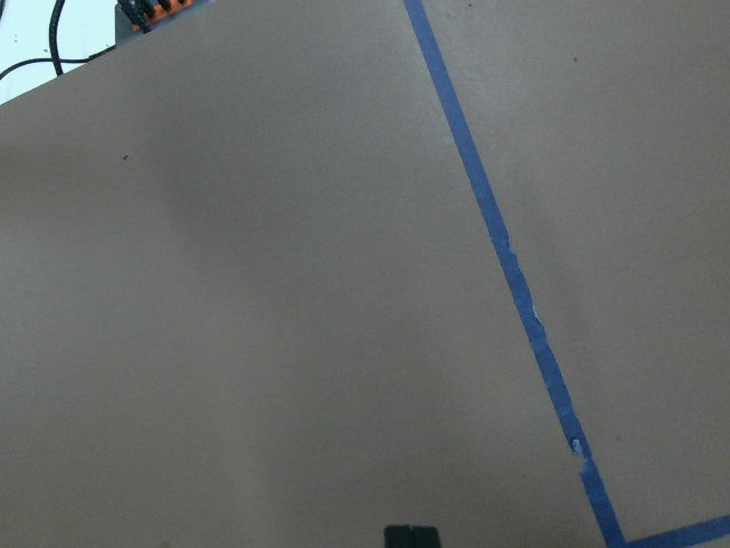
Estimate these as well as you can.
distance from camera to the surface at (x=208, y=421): 333 mm.
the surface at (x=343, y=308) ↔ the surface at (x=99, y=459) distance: 191 mm.
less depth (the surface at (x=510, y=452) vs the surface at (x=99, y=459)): The surface at (x=510, y=452).
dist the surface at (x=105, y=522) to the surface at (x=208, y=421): 96 mm.
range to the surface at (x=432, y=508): 302 mm.
